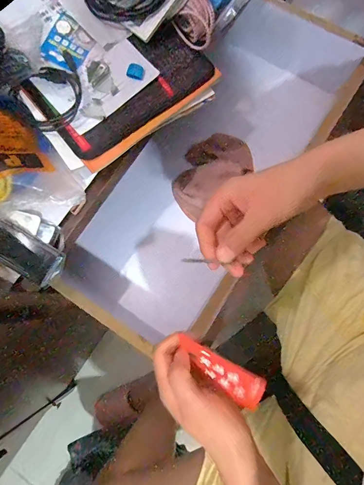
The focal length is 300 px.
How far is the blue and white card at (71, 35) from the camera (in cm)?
36.6
